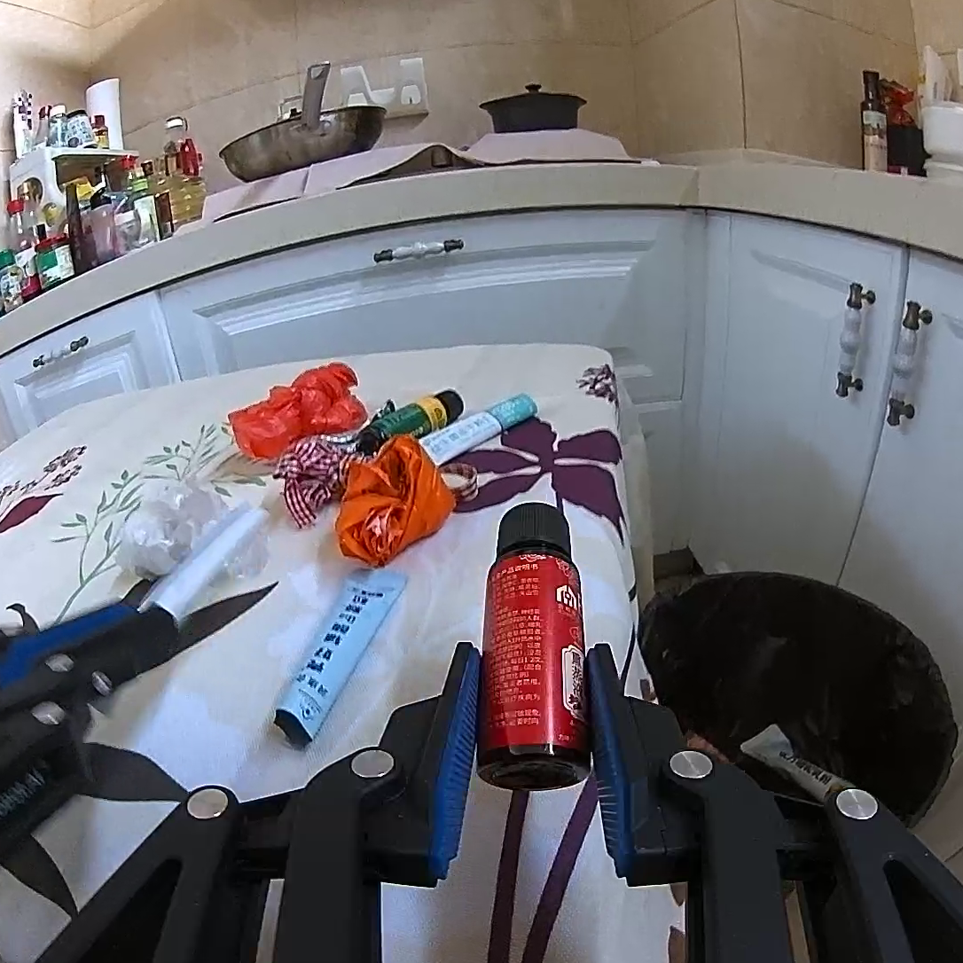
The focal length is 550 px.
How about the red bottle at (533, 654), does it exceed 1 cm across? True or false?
true
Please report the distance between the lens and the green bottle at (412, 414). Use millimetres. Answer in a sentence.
Looking through the camera, the green bottle at (412, 414) is about 299 mm away.
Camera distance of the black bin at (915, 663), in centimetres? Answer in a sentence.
The range from the camera to the black bin at (915, 663) is 35.9 cm.
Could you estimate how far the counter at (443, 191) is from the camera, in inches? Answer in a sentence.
The distance from the camera to the counter at (443, 191) is 23.6 in.
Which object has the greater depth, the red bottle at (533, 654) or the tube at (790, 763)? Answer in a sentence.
From the camera's viewpoint, the farther of the red bottle at (533, 654) and the tube at (790, 763) is the tube.
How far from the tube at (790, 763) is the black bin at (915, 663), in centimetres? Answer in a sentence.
The segment joining the black bin at (915, 663) and the tube at (790, 763) has a length of 14.1 cm.
